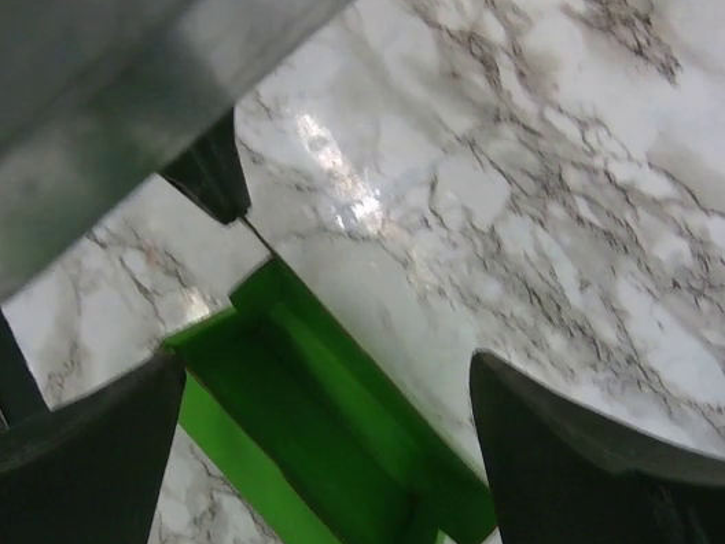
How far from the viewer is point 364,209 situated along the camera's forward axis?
0.952ft

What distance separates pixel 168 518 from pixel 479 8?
12.68 inches

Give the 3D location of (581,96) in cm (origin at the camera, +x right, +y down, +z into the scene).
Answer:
(11.6, -9.3, 29.0)

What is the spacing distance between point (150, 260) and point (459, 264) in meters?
0.169

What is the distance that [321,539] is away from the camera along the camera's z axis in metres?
0.184

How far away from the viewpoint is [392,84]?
302mm

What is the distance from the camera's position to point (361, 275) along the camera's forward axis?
0.931ft

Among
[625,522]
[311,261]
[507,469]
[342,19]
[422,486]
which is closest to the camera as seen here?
[625,522]

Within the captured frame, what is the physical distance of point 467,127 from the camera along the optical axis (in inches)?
11.54

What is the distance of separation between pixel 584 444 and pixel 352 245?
0.215 metres

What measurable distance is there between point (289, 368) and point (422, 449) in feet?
0.249

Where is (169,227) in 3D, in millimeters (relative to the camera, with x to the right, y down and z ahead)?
(-108, -25, 300)

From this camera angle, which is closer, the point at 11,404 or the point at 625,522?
the point at 625,522

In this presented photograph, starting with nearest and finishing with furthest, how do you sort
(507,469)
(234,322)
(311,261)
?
(507,469) → (234,322) → (311,261)

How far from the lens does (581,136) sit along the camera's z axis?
0.938 ft

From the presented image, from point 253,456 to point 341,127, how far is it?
18.6cm

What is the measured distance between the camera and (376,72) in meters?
0.305

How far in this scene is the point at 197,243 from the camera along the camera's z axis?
29.6 centimetres

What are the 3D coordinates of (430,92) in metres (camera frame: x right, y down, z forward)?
(0.037, -0.098, 0.299)

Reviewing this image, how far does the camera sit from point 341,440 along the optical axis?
257 mm

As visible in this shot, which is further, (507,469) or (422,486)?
(422,486)

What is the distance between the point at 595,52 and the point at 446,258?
0.138 m

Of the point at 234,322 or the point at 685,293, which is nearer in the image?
the point at 234,322
